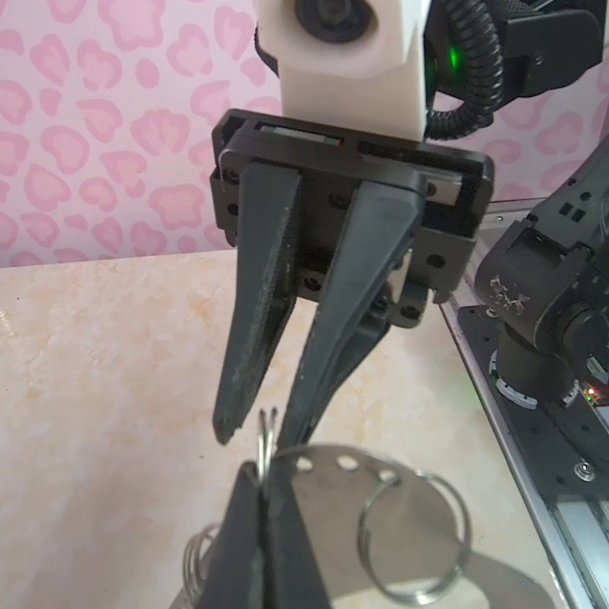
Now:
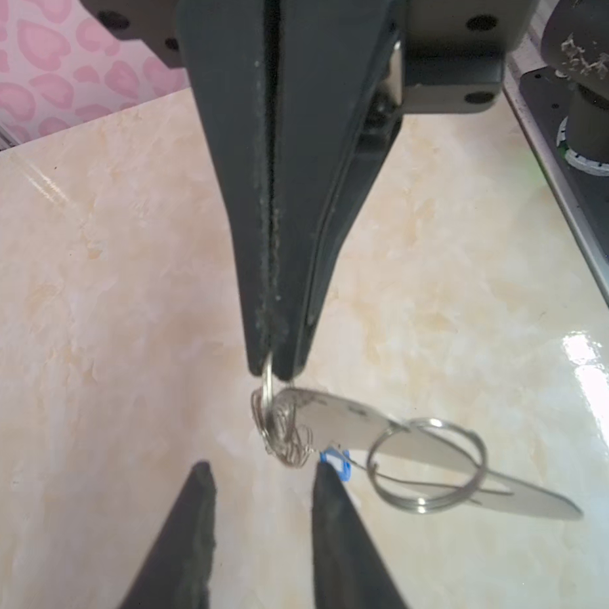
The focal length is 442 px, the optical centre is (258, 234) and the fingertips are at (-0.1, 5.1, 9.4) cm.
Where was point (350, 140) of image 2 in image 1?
[360, 314]
